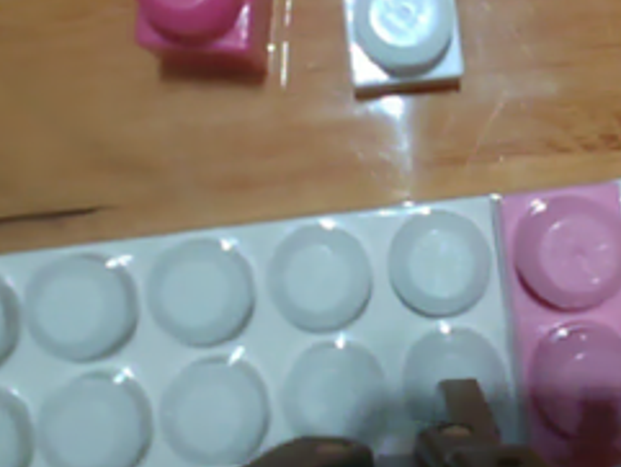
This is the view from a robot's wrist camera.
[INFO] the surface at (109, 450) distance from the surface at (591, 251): 13.2 cm
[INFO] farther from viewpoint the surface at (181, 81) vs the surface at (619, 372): the surface at (181, 81)
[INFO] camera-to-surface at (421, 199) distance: 33.5 cm
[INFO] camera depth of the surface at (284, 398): 30.5 cm
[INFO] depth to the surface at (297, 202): 33.9 cm
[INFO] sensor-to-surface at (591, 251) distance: 27.3 cm
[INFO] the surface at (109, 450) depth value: 30.6 cm
